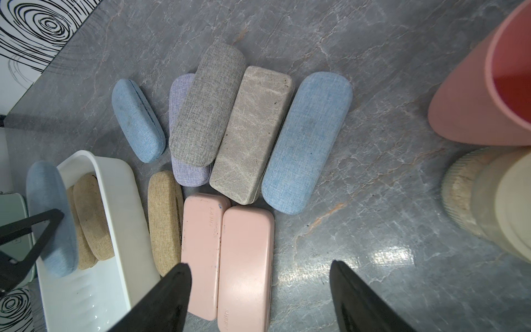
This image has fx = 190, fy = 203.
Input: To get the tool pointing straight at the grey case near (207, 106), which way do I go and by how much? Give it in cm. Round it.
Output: left: 7, up: 5
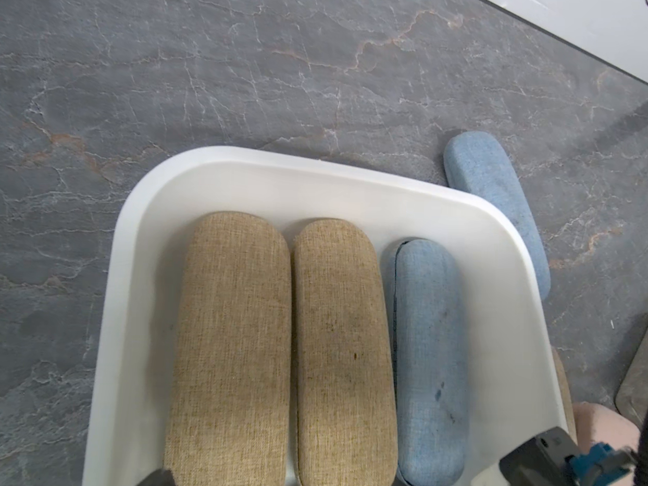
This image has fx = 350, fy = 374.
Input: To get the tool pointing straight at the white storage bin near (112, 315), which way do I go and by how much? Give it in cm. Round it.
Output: left: 9, up: 2
